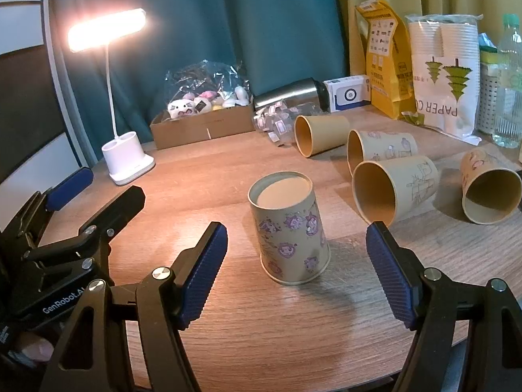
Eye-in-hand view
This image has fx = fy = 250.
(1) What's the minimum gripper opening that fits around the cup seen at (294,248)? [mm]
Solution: 53
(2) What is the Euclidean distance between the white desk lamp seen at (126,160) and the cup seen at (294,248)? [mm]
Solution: 437
